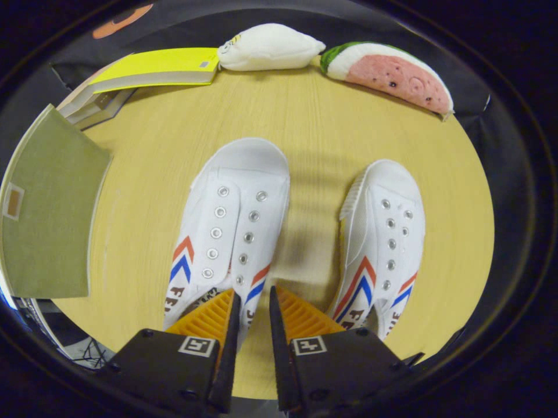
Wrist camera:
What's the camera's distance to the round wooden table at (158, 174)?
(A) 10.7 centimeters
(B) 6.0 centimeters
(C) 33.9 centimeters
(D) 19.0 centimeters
D
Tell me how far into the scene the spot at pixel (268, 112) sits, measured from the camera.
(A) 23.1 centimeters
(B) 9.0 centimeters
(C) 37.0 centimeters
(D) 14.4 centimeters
A
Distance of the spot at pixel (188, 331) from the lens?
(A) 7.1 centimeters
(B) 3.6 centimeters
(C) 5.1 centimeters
A
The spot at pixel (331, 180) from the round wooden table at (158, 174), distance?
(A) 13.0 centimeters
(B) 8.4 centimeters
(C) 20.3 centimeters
C
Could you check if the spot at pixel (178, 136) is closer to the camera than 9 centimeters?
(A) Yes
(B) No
B
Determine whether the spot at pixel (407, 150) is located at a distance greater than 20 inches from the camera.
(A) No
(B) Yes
A
